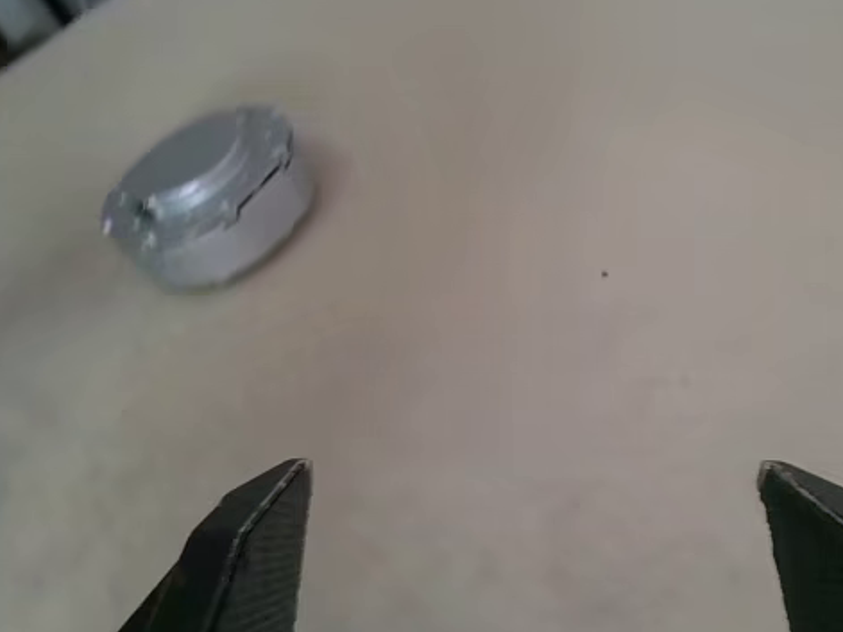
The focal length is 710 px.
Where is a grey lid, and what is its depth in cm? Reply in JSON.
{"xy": [188, 188], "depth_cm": 27.4}
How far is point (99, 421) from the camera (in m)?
0.27
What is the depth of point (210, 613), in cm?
7.0
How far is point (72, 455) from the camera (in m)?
0.27
